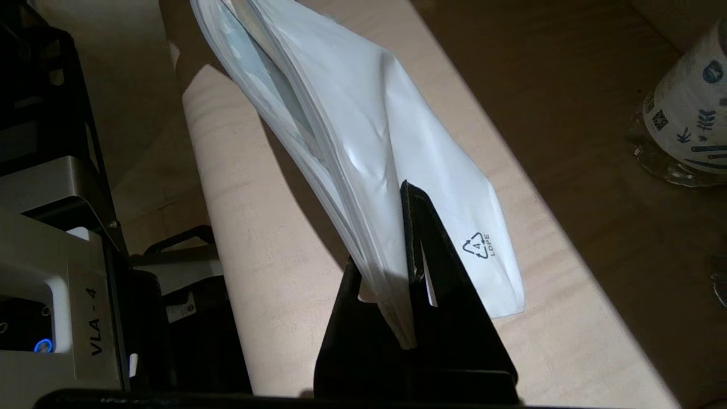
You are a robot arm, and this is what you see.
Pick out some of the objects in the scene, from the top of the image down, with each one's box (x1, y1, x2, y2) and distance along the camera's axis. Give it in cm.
1. clear plastic bottle: [628, 19, 727, 187], 19.7 cm
2. grey machine: [0, 208, 122, 409], 30.4 cm

